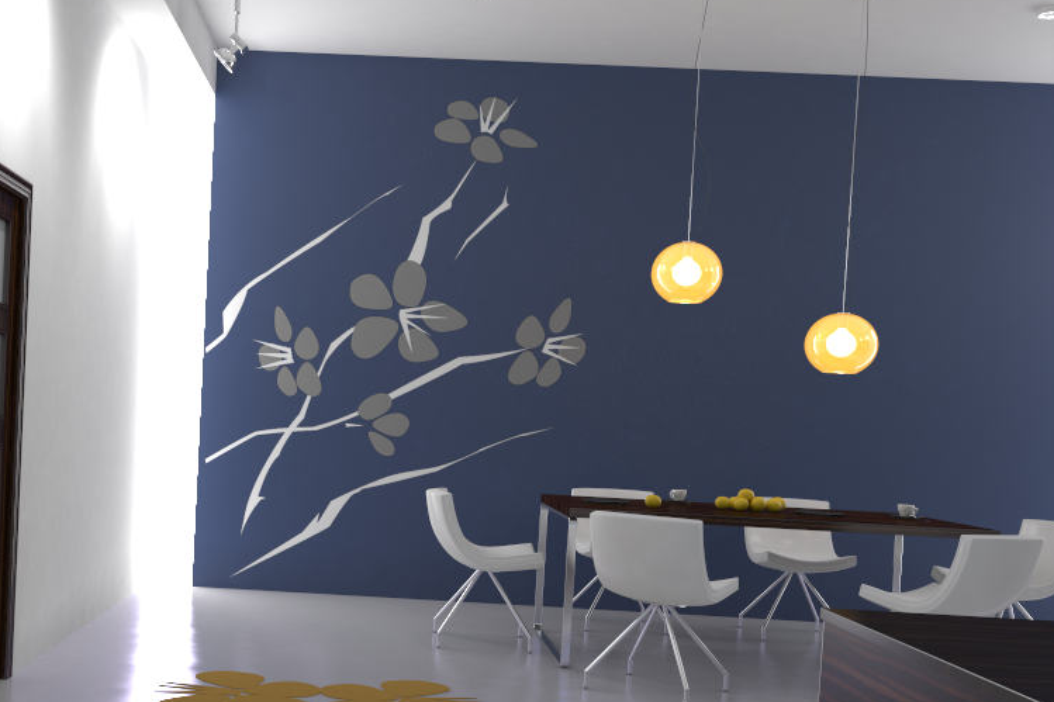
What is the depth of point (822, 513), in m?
6.45
